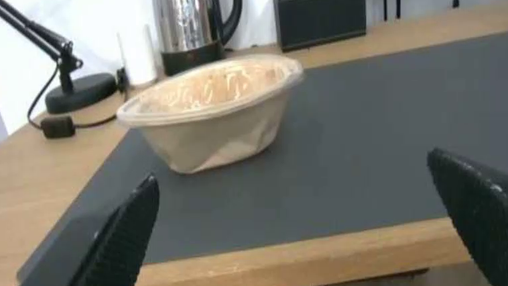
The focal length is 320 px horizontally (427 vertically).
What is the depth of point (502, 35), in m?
0.56
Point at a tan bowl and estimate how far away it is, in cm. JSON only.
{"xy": [212, 109], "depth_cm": 30.3}
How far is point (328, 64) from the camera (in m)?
0.60
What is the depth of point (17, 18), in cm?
66.2
